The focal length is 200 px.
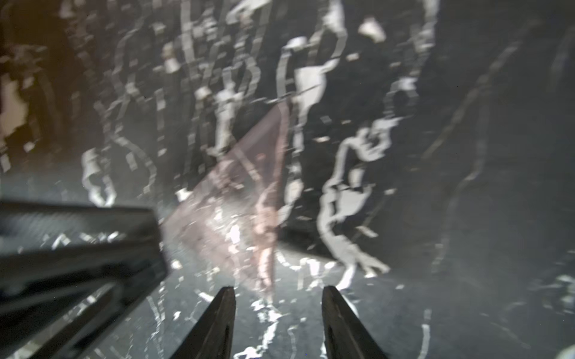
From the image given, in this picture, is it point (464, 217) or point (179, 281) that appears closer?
point (464, 217)

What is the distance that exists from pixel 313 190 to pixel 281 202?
2.1cm

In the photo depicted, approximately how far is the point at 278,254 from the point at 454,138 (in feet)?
0.371

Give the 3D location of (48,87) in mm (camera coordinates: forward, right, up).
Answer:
(140, -161, 62)

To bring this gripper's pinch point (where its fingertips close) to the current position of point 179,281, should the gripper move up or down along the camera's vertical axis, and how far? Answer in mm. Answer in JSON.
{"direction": "down", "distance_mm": 20}

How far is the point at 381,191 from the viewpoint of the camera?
112 mm

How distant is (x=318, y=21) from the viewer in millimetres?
101

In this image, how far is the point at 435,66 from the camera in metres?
0.095

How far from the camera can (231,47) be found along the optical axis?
0.369 ft

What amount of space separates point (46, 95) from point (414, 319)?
0.283m

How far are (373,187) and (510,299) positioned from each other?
93 mm

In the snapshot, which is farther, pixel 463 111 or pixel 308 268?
pixel 308 268

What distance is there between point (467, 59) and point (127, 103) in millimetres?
191

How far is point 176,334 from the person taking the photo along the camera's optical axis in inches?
6.53

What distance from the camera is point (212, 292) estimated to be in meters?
0.149

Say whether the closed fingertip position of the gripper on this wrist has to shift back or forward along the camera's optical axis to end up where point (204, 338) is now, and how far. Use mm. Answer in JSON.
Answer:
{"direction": "back", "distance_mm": 32}

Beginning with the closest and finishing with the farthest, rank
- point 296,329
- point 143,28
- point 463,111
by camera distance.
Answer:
point 463,111
point 143,28
point 296,329

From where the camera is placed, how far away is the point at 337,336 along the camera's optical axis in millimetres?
74

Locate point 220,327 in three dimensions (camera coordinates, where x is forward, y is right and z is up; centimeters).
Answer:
(7.2, -2.1, -4.8)

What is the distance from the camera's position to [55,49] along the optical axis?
0.436 ft

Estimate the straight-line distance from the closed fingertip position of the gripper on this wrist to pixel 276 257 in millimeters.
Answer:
37

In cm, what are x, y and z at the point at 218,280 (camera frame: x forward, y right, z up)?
(14.5, -4.4, -6.6)

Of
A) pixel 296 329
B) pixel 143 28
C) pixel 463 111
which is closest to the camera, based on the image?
pixel 463 111

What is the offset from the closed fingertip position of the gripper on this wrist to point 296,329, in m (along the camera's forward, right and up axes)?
(0.046, 0.012, -0.046)

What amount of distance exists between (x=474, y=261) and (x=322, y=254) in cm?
8.1

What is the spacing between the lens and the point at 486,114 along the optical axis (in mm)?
95
